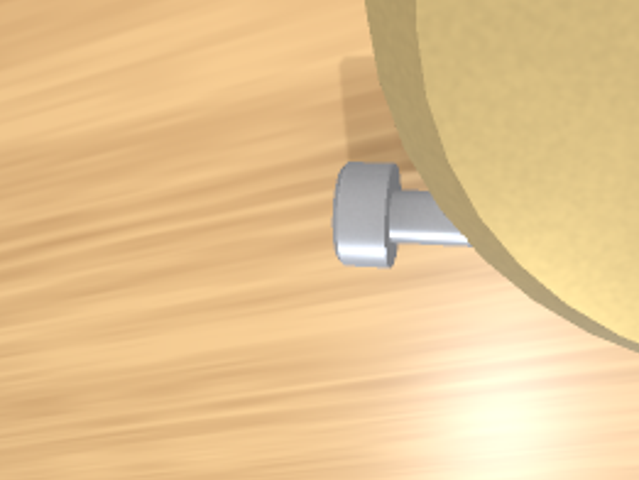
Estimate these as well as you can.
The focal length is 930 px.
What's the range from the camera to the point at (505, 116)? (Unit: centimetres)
It's about 6.2 centimetres away.
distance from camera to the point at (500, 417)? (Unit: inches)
Approximately 9.8 inches.
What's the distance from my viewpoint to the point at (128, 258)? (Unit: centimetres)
Looks like 24.4 centimetres.
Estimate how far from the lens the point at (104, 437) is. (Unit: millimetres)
292 millimetres or so.
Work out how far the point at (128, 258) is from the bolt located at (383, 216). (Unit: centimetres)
That's roughly 8.1 centimetres.
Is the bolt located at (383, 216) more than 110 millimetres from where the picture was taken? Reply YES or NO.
YES
